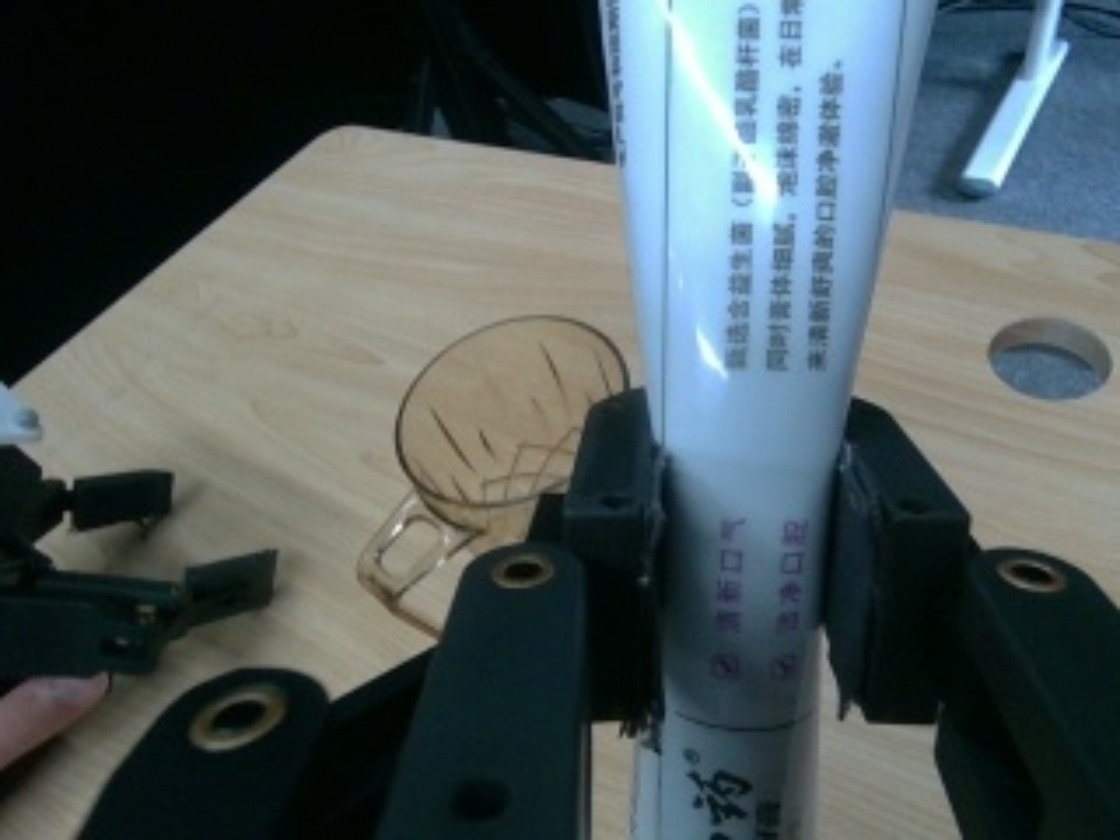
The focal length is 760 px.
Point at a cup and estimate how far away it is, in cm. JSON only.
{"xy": [505, 435], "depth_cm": 29.9}
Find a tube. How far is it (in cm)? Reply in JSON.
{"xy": [768, 264], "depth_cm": 7.7}
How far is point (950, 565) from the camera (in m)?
0.075
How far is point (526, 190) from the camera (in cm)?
49.5
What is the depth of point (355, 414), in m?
0.396
